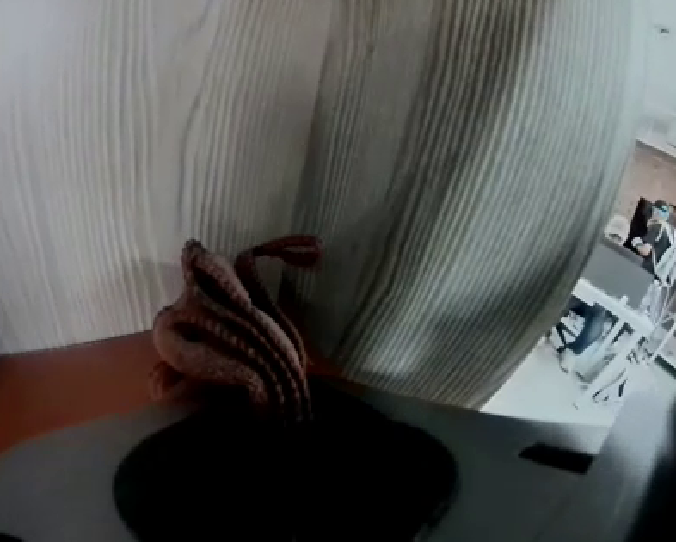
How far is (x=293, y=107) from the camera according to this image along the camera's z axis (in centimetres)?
11.4

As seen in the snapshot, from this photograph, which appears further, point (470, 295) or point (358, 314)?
point (358, 314)

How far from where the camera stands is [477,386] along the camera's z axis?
3.71 inches

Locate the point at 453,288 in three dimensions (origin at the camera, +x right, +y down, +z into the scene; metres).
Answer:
(0.042, 0.006, 0.093)

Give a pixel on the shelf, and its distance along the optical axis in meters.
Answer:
[78, 117], 0.057 meters

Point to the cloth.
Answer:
[233, 331]

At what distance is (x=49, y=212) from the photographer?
0.214 ft

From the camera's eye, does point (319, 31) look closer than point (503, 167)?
No

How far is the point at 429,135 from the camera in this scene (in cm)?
8.7

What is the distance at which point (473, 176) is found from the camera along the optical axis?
81mm

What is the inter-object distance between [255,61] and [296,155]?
0.05 metres

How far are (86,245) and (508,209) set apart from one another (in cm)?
16.7

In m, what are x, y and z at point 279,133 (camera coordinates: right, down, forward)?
(-0.027, -0.069, 0.117)

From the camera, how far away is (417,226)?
0.10 m

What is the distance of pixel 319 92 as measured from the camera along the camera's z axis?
0.378 ft

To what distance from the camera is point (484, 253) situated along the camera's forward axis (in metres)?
0.09

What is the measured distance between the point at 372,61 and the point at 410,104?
0.03 meters

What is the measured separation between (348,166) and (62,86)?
0.410 ft
